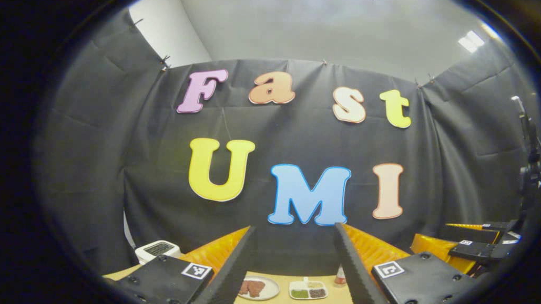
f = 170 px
**Depth estimate for the surface at 416,76, please. Round it. Write numbers in words.**
One hundred sixty-two centimetres.

**Guess how far the surface at 308,67 is from the lens. Round it. Write numbers in words.**
Ninety centimetres.

**Of the two, the surface at 242,176 and the surface at 271,38, which is closest to the camera?**
The surface at 242,176.

**Can you tell if the surface at 232,102 is closer to the camera than the surface at 402,55?**
Yes.

**What's the camera's distance to the surface at 274,98? Round it. Write numbers in words.**
Eighty-seven centimetres.

